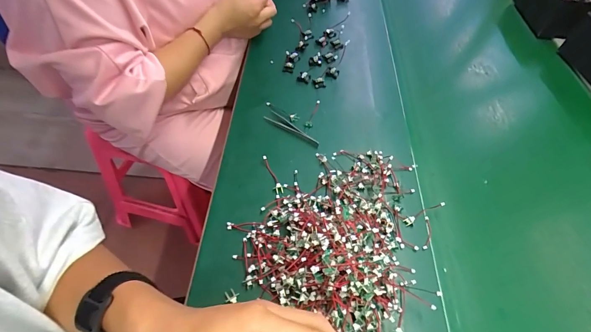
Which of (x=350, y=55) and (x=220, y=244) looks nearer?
(x=220, y=244)

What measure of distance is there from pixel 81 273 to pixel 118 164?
99.6 centimetres

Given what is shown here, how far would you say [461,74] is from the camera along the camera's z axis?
1.094m

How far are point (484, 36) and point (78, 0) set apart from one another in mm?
1094

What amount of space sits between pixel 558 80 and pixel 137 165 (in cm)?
144.1

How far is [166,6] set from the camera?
548 mm

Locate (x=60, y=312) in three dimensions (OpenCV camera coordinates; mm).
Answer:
(-214, 134, 296)

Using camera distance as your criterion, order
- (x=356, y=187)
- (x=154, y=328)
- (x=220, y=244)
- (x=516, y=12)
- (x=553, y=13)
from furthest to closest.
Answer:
(x=516, y=12)
(x=553, y=13)
(x=356, y=187)
(x=220, y=244)
(x=154, y=328)

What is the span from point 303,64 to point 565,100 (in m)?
0.754

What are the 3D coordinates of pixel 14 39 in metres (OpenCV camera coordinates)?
(-0.411, -0.185, 0.474)

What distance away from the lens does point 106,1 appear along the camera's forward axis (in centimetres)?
46.4

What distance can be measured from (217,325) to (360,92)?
0.504 metres

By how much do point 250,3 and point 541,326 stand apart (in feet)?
2.220

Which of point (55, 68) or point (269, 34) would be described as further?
point (269, 34)

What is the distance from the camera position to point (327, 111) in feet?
1.884

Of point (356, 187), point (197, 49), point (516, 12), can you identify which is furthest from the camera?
point (516, 12)

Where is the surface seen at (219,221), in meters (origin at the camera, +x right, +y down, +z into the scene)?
(-0.102, 0.075, 0.439)

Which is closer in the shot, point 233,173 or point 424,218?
point 424,218

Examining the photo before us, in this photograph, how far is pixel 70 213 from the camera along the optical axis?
0.330 m

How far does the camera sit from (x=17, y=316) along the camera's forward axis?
0.836ft

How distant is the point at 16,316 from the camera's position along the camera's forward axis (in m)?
0.254

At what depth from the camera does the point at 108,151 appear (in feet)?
2.992

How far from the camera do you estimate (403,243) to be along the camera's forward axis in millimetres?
420
